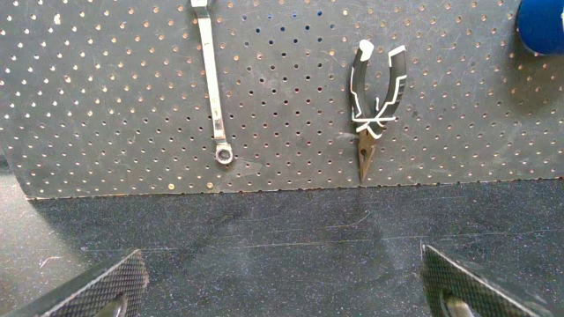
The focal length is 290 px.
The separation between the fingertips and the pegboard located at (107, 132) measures 33.5 cm.
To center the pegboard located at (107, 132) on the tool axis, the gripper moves 22.4 cm left and 5.2 cm down.
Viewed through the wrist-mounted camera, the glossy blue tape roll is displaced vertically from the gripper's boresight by 5.5 cm up.
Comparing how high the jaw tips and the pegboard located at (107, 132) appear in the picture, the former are lower.
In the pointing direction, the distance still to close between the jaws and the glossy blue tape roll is 26.1 cm.
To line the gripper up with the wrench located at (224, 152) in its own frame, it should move 8.1 cm left and 7.8 cm down.
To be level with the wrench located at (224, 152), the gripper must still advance 24.8 cm.
